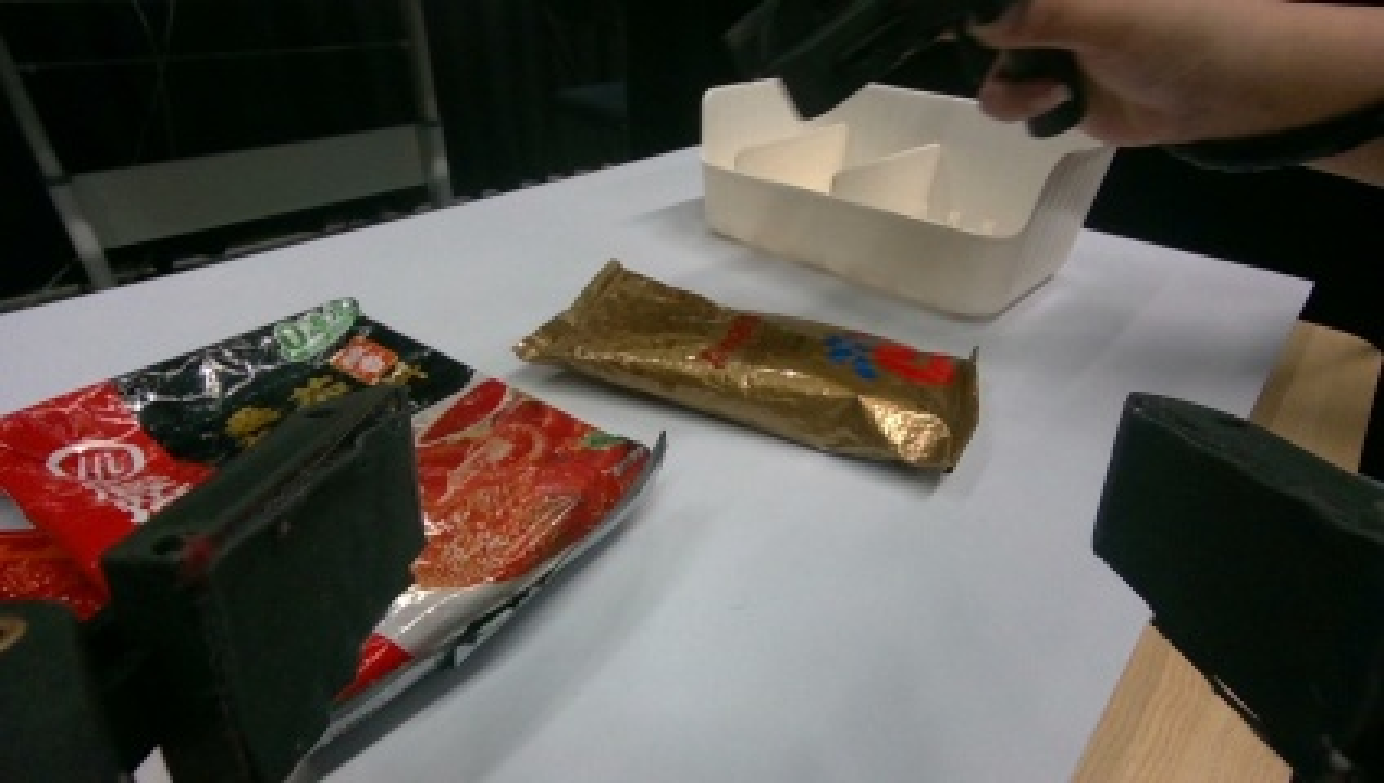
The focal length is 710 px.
1. Actual length of the gold packet, please. Use inches. Tell me briefly.
Estimated 7.6 inches.
